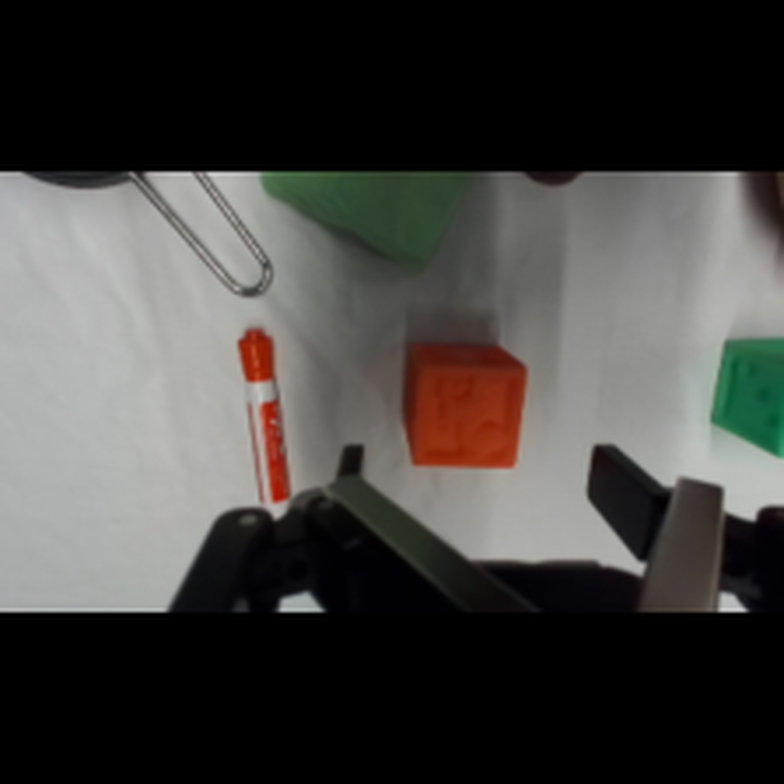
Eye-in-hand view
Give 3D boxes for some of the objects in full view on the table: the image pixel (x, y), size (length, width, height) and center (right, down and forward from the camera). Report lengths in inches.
1. orange cube block: [463, 404], [2.3, 2.3, 1.9], [1.5, 0.2, 9.4] in

